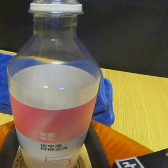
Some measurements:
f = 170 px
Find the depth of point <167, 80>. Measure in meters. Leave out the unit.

0.401

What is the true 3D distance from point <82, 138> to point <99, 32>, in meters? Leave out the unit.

0.317

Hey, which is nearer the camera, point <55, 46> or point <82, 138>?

point <55, 46>

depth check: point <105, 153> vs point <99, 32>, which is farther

point <99, 32>

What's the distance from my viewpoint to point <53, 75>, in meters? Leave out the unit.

0.073

